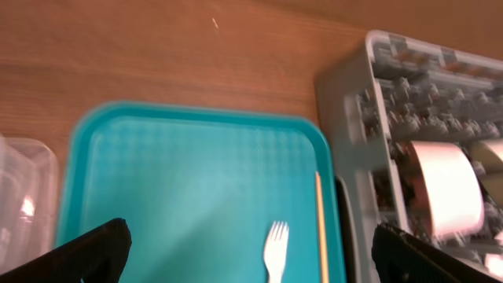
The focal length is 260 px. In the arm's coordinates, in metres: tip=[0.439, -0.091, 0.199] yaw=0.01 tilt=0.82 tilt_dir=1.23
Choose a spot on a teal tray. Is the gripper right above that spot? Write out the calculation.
Teal tray: pixel (196, 172)
Where the gripper would land: (186, 225)
Gap right in the picture: about 0.007 m
Gap up in the picture: about 0.058 m
Picture right, in the arm's axes = (cos(yaw), sin(yaw)) = (cos(0.01), sin(0.01)) = (1.000, 0.010)
Picture up, in the arm's axes = (-sin(yaw), cos(yaw)) = (-0.010, 1.000)
Move = gap right * picture right + gap up * picture up = 0.007 * (1.000, 0.010) + 0.058 * (-0.010, 1.000) = (0.006, 0.058) m
Goal = tip + move = (0.439, -0.091) + (0.006, 0.058) = (0.445, -0.033) m
Length of the move = sqrt(0.006^2 + 0.058^2) = 0.058 m
Lined up (within 0.02 m)? 0.058 >= 0.02, so no
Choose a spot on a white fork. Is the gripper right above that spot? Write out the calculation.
White fork: pixel (277, 242)
Where the gripper would land: (186, 225)
Gap right in the picture: about 0.107 m
Gap up in the picture: about -0.019 m
Picture right, in the arm's axes = (cos(yaw), sin(yaw)) = (cos(0.01), sin(0.01)) = (1.000, 0.010)
Picture up, in the arm's axes = (-sin(yaw), cos(yaw)) = (-0.010, 1.000)
Move = gap right * picture right + gap up * picture up = 0.107 * (1.000, 0.010) + (-0.019) * (-0.010, 1.000) = (0.107, -0.018) m
Goal = tip + move = (0.439, -0.091) + (0.107, -0.018) = (0.546, -0.109) m
Length of the move = sqrt(0.107^2 + (-0.018)^2) = 0.109 m
Lined up (within 0.02 m)? 0.109 >= 0.02, so no
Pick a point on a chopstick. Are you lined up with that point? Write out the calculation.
Chopstick: pixel (322, 232)
Where the gripper would land: (186, 225)
Gap right in the picture: about 0.170 m
Gap up in the picture: about -0.008 m
Picture right, in the arm's axes = (cos(yaw), sin(yaw)) = (cos(0.01), sin(0.01)) = (1.000, 0.010)
Picture up, in the arm's axes = (-sin(yaw), cos(yaw)) = (-0.010, 1.000)
Move = gap right * picture right + gap up * picture up = 0.170 * (1.000, 0.010) + (-0.008) * (-0.010, 1.000) = (0.170, -0.006) m
Goal = tip + move = (0.439, -0.091) + (0.170, -0.006) = (0.609, -0.097) m
Length of the move = sqrt(0.170^2 + (-0.006)^2) = 0.170 m
Lined up (within 0.02 m)? 0.170 >= 0.02, so no
